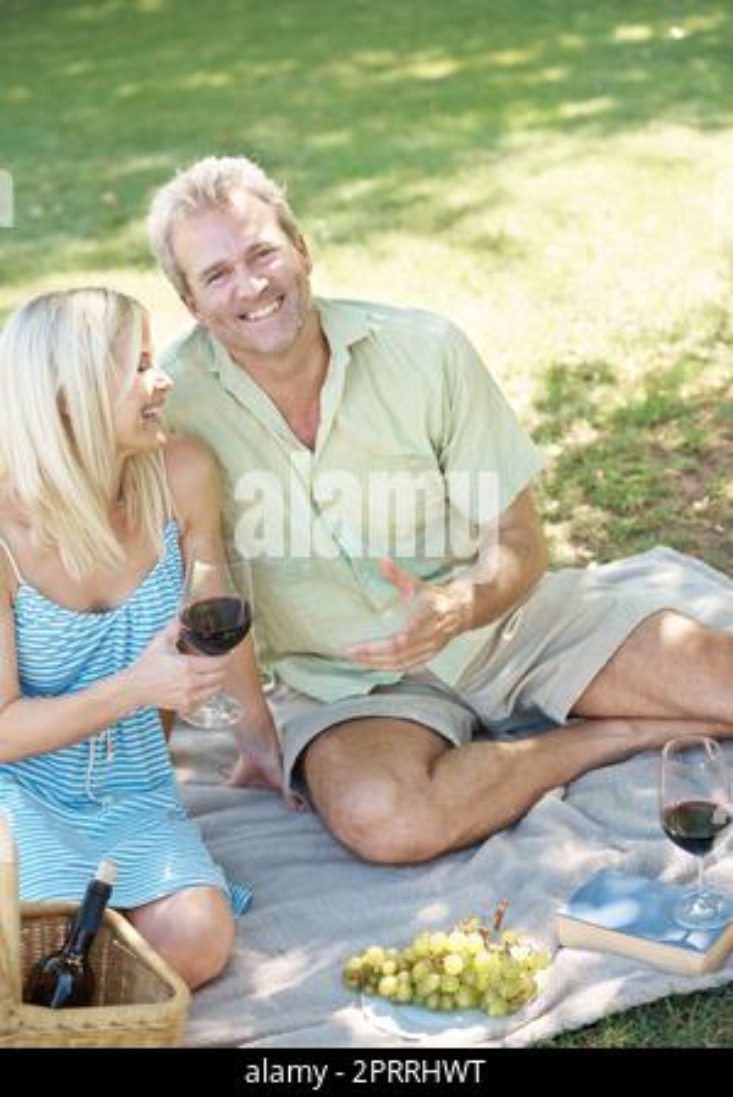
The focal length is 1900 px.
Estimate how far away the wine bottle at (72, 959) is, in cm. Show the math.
Endpoints: (102, 862), (75, 1007)
Real size: about 29.8 cm
Size in the image = sqrt((102 - 75)^2 + (1007 - 862)^2) = 147 px
Distance = focal length * real size / size in the image = 1900 * 29.8 / 147 = 385.2 cm
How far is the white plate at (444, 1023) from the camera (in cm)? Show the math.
Endpoints: (367, 1023), (549, 1000)
Real size: about 38.5 cm
Size in the image = sqrt((549 - 367)^2 + (1023 - 1000)^2) = 183 px
Distance = focal length * real size / size in the image = 1900 * 38.5 / 183 = 399.7 cm
